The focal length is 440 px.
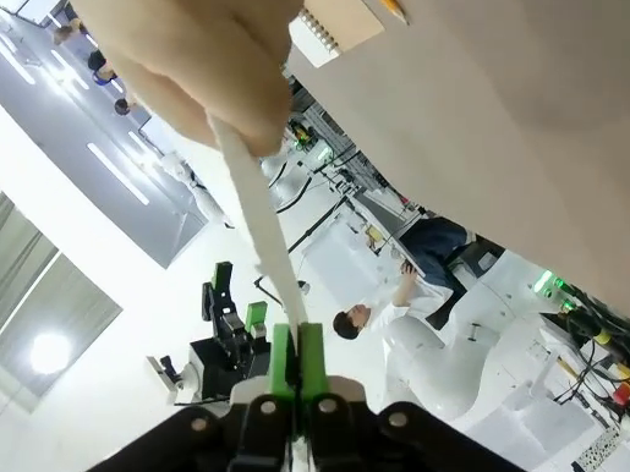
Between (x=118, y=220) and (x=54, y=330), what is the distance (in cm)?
149.2

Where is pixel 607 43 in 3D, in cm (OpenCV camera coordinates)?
(12.9, -8.4, 15.2)

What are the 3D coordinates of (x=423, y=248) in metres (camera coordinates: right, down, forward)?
(0.709, 0.085, 2.837)

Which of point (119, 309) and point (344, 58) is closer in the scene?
point (344, 58)

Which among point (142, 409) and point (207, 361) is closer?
point (207, 361)

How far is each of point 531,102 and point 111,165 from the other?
486.8 centimetres

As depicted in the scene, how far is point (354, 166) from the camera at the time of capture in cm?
244.7

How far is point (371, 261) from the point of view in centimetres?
292.9

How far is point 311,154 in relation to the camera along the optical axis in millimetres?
2492

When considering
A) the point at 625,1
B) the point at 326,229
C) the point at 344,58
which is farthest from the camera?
the point at 326,229

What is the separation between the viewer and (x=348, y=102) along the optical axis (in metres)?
0.643

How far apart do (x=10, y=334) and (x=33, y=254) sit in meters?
1.028

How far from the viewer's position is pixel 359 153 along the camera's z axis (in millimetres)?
2413

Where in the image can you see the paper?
(257,209)

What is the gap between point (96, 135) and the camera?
177.76 inches

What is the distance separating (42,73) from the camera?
420.8 centimetres

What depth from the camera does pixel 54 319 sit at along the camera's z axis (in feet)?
13.489

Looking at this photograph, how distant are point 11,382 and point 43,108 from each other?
3083mm
